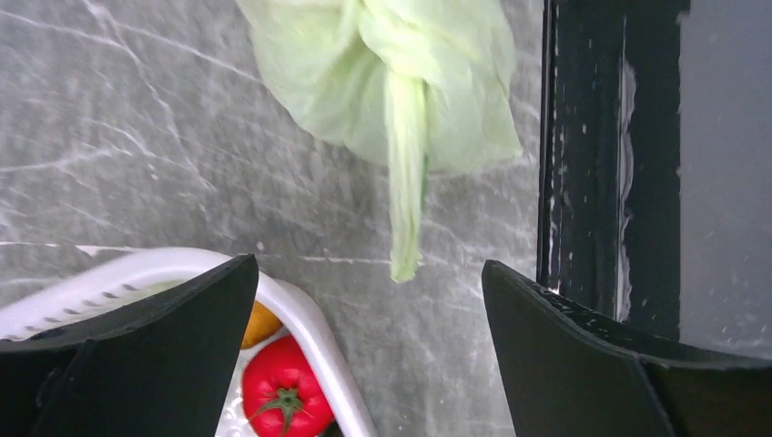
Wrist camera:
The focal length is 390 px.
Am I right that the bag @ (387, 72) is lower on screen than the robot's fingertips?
No
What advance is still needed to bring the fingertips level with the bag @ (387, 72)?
Around 14.8 centimetres
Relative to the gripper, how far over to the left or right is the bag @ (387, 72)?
0.6 centimetres right
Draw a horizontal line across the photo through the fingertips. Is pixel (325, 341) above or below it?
Below
